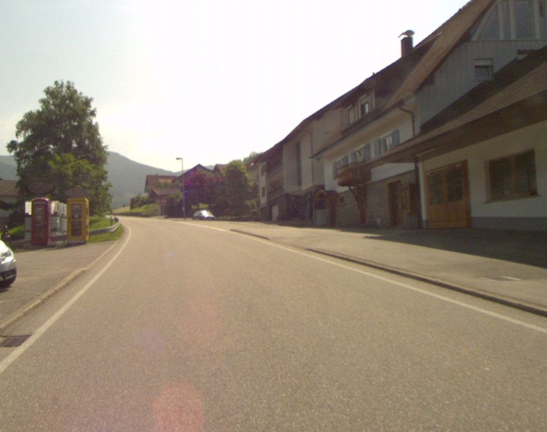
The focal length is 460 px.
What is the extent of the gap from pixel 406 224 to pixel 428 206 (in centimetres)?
219

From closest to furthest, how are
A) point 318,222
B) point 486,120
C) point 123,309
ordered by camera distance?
point 123,309, point 486,120, point 318,222

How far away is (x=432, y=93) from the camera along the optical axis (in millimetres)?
22942

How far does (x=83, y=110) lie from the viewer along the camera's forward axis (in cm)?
5652

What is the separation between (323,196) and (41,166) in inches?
1305

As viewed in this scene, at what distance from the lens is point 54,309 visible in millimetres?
7626

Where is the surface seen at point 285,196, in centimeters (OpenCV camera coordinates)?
(61, -203, 4894)

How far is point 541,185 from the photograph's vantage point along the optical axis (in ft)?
52.6

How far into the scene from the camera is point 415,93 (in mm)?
21813

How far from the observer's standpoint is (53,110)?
184 feet

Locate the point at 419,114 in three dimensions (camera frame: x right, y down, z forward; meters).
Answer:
(6.35, -4.68, 23.05)

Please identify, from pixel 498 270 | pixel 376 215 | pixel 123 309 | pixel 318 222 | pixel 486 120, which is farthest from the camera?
pixel 318 222

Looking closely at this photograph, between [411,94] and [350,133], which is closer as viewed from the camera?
[411,94]

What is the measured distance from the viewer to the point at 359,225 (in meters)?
30.2

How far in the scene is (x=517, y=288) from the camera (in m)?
9.56

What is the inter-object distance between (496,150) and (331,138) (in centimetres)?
1823

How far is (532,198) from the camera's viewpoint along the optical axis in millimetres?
16523

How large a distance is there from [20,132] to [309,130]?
39.5 m

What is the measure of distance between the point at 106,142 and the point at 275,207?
85.6 feet

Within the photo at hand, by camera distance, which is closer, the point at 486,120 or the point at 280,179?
the point at 486,120

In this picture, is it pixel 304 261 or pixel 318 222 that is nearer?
pixel 304 261

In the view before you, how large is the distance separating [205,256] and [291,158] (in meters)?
34.3

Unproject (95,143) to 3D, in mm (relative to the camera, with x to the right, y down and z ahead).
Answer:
(-23382, -9425, 56058)
